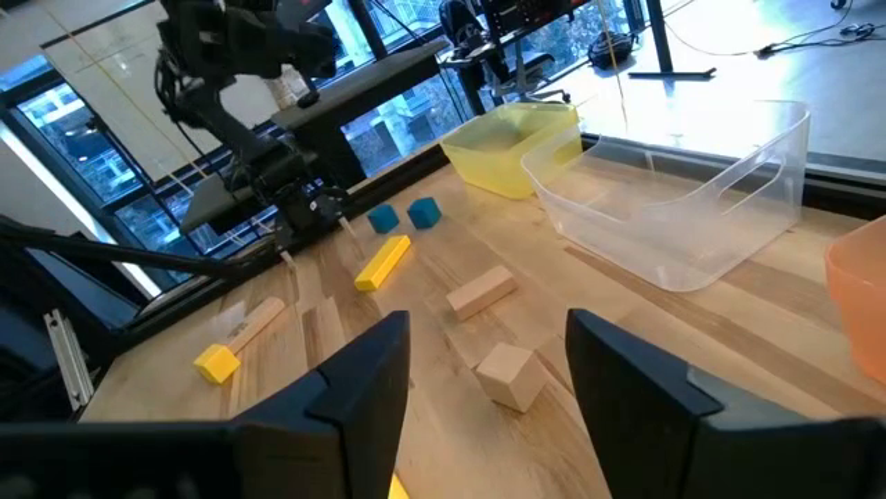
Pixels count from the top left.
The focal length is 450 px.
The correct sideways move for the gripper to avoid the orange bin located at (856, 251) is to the left.
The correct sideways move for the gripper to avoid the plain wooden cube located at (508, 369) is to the left.
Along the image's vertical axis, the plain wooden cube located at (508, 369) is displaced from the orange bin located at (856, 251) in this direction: down.
